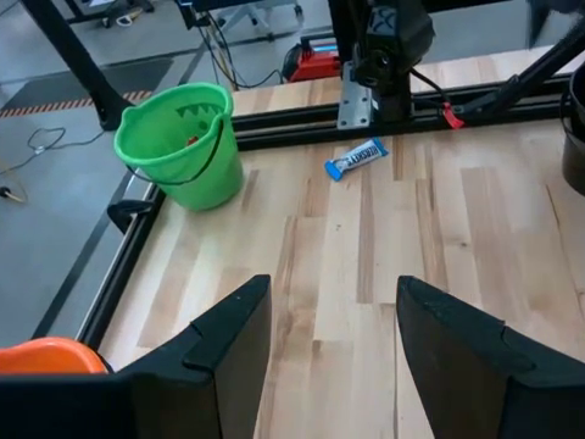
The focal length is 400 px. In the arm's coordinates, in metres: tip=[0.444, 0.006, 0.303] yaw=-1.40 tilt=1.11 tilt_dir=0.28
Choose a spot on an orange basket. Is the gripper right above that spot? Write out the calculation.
Orange basket: at (50, 354)
Going straight down, the gripper lands: below the image
Error right in the image: about -0.279 m
Error up in the image: about 0.092 m
Image right, in the arm's axes = (cos(yaw), sin(yaw)) = (cos(-1.40), sin(-1.40)) = (0.170, -0.985)
Image up, in the arm's axes = (-sin(yaw), cos(yaw)) = (0.985, 0.170)
Move = error right * image right + error up * image up = -0.279 * (0.170, -0.985) + 0.092 * (0.985, 0.170) = (0.043, 0.290) m
Target = tip + move = (0.444, 0.006) + (0.043, 0.290) = (0.487, 0.296) m
Length of the move = sqrt(0.043^2 + 0.290^2) = 0.293 m
Lined up (within 0.02 m)? 0.293 >= 0.02, so no
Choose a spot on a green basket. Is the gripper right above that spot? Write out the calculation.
Green basket: at (194, 171)
Going straight down, the gripper lands: below the image
Error right in the image: about -0.194 m
Error up in the image: about 0.333 m
Image right, in the arm's axes = (cos(yaw), sin(yaw)) = (cos(-1.40), sin(-1.40)) = (0.170, -0.985)
Image up, in the arm's axes = (-sin(yaw), cos(yaw)) = (0.985, 0.170)
Move = error right * image right + error up * image up = -0.194 * (0.170, -0.985) + 0.333 * (0.985, 0.170) = (0.295, 0.248) m
Target = tip + move = (0.444, 0.006) + (0.295, 0.248) = (0.739, 0.254) m
Length of the move = sqrt(0.295^2 + 0.248^2) = 0.385 m
Lined up (within 0.02 m)? 0.385 >= 0.02, so no
